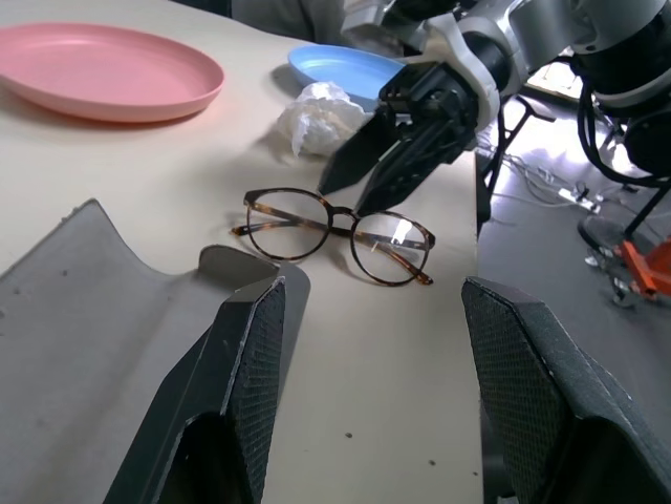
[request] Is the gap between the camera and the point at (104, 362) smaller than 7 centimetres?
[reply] No.
